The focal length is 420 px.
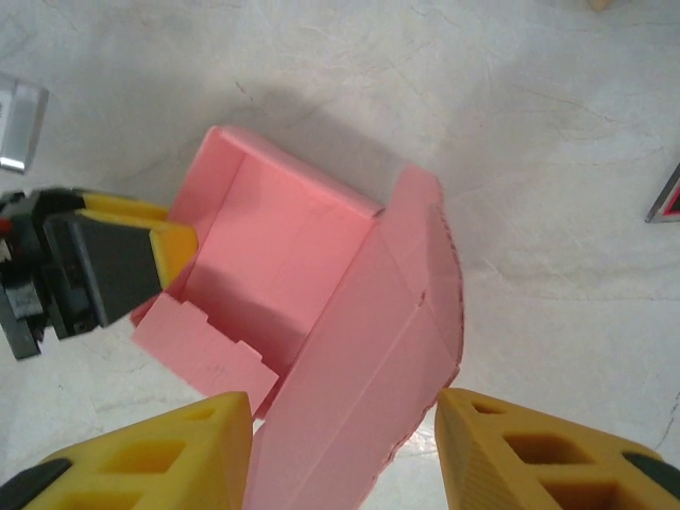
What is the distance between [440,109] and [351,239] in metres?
0.095

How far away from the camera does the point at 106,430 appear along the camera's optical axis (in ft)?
1.167

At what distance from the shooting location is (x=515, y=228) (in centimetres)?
24.1

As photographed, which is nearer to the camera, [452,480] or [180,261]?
[452,480]

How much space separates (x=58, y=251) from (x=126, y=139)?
0.143m

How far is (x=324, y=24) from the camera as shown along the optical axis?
259mm

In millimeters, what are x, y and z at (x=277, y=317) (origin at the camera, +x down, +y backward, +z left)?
(42, -290, 40)

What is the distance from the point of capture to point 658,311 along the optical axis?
0.738 feet

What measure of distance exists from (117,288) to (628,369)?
0.283m

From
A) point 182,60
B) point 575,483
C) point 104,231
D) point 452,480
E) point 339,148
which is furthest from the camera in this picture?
point 182,60

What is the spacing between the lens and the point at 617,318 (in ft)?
0.758

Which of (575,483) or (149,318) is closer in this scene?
(575,483)

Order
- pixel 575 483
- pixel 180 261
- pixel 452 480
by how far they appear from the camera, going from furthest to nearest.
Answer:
1. pixel 180 261
2. pixel 452 480
3. pixel 575 483

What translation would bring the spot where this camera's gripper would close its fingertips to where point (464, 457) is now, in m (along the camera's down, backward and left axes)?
(0.001, 0.019, -0.022)

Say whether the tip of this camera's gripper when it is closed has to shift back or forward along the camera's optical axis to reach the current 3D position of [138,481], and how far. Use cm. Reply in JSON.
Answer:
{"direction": "back", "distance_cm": 3.4}

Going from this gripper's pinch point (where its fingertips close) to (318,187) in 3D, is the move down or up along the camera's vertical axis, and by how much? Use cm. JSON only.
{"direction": "up", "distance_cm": 7.5}

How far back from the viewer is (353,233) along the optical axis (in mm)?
268

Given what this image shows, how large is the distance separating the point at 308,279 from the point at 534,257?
140 millimetres

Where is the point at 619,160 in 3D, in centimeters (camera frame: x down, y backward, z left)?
(-5.1, -22.1, -15.3)

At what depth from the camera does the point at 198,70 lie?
28.8 centimetres

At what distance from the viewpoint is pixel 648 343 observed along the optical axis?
0.748 feet

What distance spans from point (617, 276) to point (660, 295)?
0.075 feet

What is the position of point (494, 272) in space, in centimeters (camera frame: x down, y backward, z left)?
(1.0, -24.7, -9.5)

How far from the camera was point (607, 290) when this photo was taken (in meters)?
0.231

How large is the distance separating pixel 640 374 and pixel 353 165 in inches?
8.05

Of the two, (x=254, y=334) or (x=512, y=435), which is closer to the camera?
(x=512, y=435)

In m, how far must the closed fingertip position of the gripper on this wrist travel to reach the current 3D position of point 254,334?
0.213
